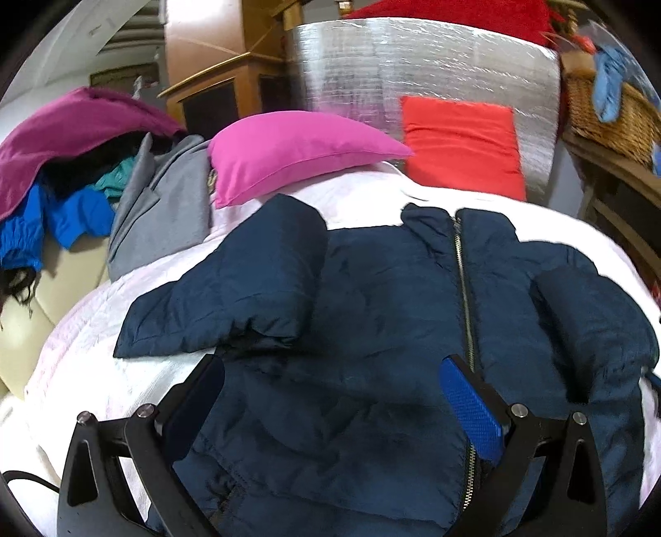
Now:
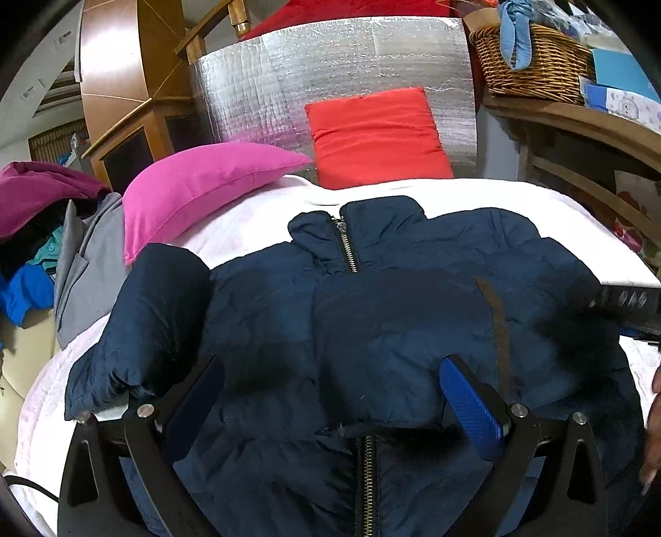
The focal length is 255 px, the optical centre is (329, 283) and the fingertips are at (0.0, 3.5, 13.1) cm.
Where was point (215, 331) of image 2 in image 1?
[328, 295]
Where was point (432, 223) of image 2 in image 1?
[524, 245]
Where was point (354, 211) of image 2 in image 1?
[468, 217]
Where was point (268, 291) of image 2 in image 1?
[384, 268]
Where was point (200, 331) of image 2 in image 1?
[316, 292]
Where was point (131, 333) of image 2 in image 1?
[280, 281]
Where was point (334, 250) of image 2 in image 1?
[448, 246]
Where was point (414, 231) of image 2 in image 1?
[510, 247]
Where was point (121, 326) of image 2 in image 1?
[259, 272]
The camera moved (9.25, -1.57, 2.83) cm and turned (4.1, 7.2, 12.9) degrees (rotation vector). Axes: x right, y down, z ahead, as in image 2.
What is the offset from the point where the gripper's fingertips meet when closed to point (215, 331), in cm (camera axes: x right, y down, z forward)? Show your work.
Same point in image 1: (328, 295)
Lens distortion: too large to triangulate
Depth ≈ 25.0 cm
Right of the camera ≈ -12.3 cm
Down from the camera ≈ 5.1 cm
Offset = (right, down, depth) - fingertips = (-12.3, 5.1, 25.0) - (0.0, 3.5, 13.1) = (-12.3, 1.6, 11.9) cm
Would closing now pinch that exact spot? no
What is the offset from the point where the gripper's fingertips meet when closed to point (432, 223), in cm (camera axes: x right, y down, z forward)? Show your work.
Same point in image 1: (524, 245)
Lens distortion: too large to triangulate
Depth ≈ 27.6 cm
Right of the camera ≈ 12.0 cm
Down from the camera ≈ -7.1 cm
Offset = (right, down, depth) - fingertips = (12.0, -7.1, 27.6) - (0.0, 3.5, 13.1) = (12.0, -10.6, 14.5) cm
Would closing now pinch that exact spot? no
